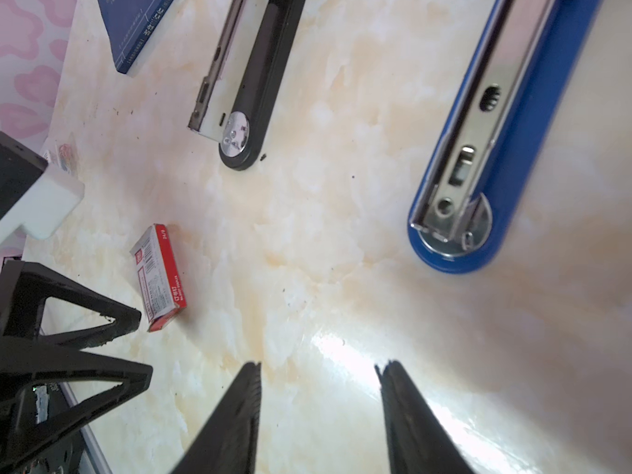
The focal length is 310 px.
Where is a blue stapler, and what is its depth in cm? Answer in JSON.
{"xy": [502, 115], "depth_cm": 10.3}
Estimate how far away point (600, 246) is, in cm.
10.5
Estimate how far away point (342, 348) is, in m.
0.157
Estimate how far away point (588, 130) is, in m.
0.110
